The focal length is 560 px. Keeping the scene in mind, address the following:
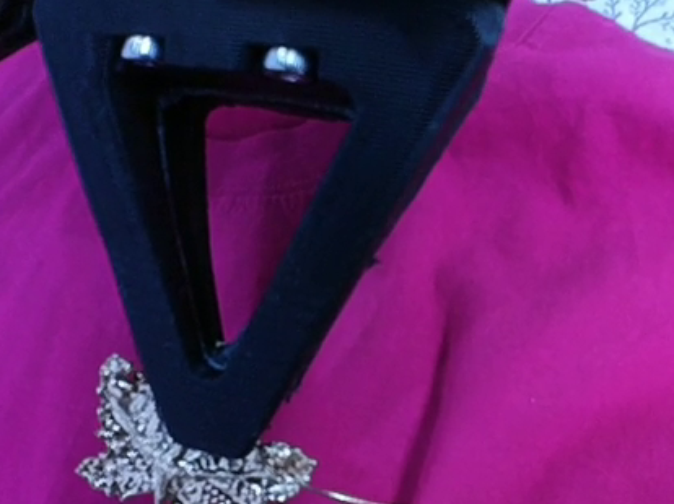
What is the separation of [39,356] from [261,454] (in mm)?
86

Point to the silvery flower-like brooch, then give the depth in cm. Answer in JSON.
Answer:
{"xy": [188, 475], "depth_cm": 9.1}

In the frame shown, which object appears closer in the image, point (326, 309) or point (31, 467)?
point (326, 309)

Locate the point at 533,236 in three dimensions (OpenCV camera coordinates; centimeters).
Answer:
(4.6, -0.4, 12.4)

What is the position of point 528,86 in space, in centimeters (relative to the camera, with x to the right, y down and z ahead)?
(4.9, -4.4, 13.5)

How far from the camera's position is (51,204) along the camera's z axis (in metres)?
0.167

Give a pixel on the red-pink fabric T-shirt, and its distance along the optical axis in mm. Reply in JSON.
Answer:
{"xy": [668, 324], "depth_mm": 106}

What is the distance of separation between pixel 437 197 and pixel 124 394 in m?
0.085

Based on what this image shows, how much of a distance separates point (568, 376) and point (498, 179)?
0.171 feet

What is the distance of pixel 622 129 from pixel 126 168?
11.4cm

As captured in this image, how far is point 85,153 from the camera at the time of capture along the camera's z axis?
75mm

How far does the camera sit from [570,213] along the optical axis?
4.89 inches

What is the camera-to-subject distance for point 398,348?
11.9 cm

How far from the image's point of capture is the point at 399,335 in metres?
0.121

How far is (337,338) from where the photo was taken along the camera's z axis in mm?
123

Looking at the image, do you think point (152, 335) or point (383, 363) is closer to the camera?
point (152, 335)

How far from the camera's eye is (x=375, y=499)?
0.104 metres

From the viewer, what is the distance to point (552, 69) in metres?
0.135

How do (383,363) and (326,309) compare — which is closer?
(326,309)
